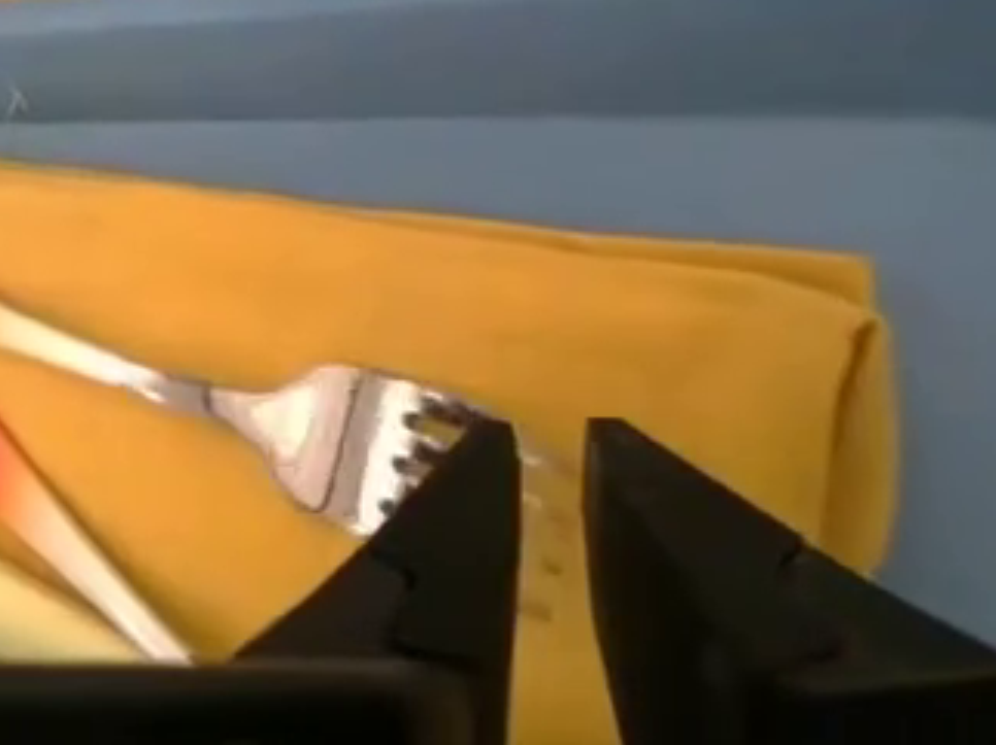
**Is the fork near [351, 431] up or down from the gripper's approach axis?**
Down

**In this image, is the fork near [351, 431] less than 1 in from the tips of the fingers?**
No

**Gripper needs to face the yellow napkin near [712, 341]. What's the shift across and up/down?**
0.9 in right, then 0.1 in up

